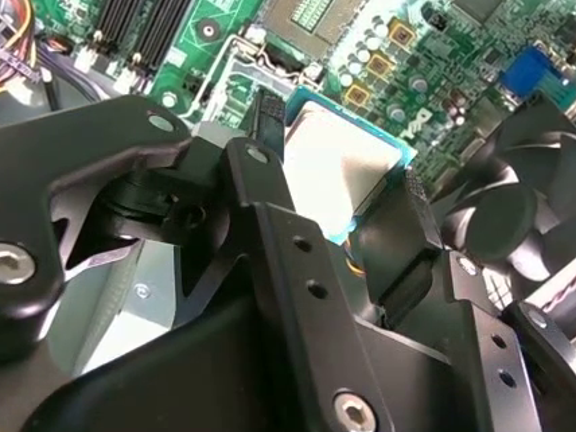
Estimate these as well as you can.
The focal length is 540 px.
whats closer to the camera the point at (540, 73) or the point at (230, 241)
the point at (230, 241)
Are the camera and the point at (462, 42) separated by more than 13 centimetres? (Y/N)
Y
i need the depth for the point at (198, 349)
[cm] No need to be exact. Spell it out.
seven centimetres
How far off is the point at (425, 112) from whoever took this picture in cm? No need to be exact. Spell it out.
thirty centimetres
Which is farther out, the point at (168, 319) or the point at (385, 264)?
the point at (168, 319)
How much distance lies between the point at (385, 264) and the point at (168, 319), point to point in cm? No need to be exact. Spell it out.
nine centimetres
